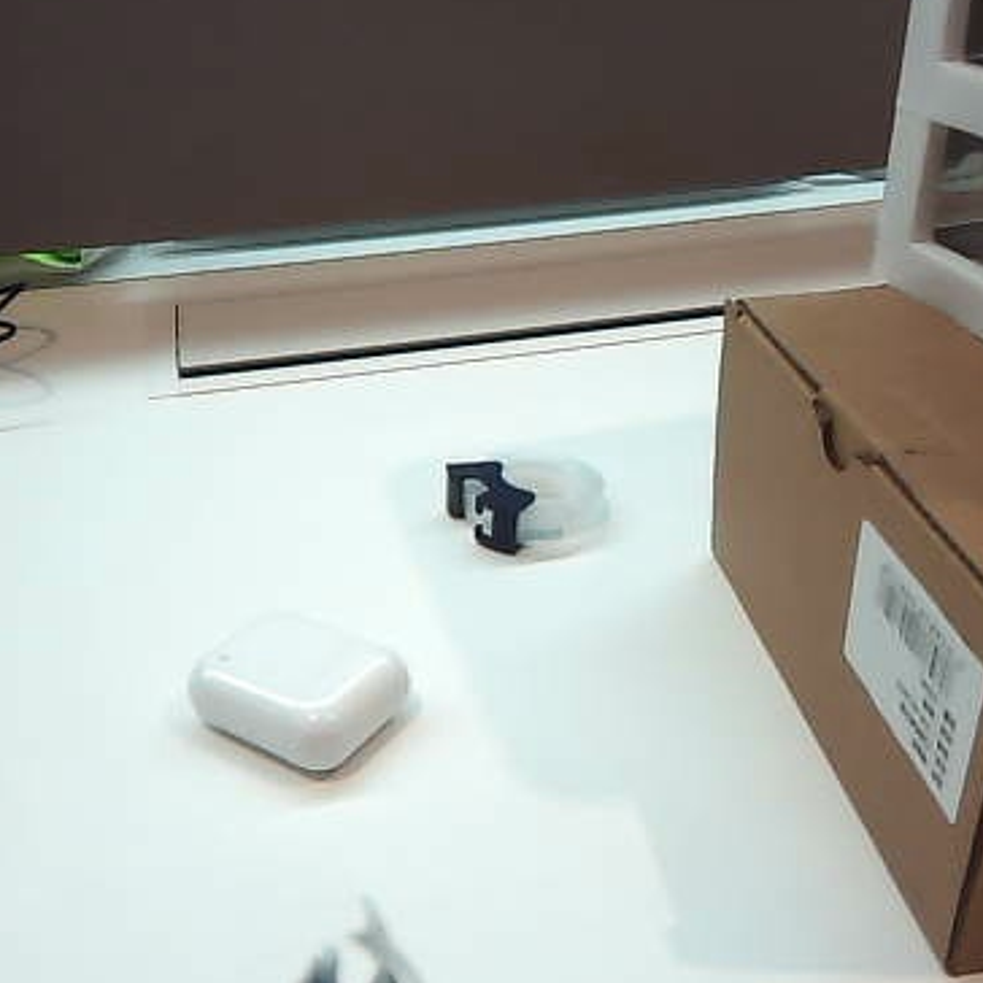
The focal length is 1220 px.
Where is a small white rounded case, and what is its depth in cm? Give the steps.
Position in the image: (303, 689)
Edge pixels: (216, 647), (381, 727)
Apparent size = √((381 − 216)² + (727 − 647)²) = 183 px
Physical size ≈ 5.1 cm
Depth = focal length × physical size ÷ apparent size = 1220 × 5.1 ÷ 183 = 34.0 cm
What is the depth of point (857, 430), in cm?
28.6
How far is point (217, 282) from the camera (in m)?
0.63
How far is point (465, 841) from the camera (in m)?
0.30
